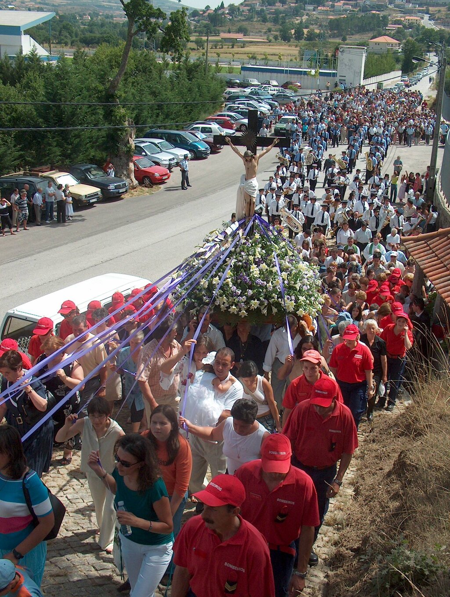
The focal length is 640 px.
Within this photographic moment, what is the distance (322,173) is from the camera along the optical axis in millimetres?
31516

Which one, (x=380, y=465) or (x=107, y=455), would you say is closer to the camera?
(x=107, y=455)

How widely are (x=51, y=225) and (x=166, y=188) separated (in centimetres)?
746

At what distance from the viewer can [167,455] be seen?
488 centimetres

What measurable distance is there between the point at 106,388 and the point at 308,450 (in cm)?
295

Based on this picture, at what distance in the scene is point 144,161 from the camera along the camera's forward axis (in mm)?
29047

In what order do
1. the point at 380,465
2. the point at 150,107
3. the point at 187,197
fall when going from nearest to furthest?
the point at 380,465, the point at 187,197, the point at 150,107

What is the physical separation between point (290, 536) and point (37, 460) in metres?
2.82

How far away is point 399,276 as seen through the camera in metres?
11.9

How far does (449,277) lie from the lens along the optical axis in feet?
26.7

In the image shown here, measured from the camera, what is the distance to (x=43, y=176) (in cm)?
2323

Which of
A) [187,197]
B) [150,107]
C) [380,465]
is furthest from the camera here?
[150,107]

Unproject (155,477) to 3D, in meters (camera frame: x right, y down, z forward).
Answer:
(-0.48, 1.23, 4.36)

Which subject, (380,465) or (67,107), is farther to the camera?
(67,107)

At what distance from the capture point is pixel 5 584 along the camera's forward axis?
3.51 m

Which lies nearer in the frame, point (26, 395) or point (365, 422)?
point (26, 395)

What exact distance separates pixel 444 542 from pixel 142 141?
29057mm

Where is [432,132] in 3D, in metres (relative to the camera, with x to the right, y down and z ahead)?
(12.97, -10.43, 39.75)

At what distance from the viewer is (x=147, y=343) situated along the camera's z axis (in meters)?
7.17

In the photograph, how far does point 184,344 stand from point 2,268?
12.6 m

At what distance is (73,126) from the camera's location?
26.9m

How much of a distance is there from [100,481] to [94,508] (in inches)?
34.6

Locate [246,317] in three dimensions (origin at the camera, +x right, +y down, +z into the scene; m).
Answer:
(0.26, 0.24, 7.80)
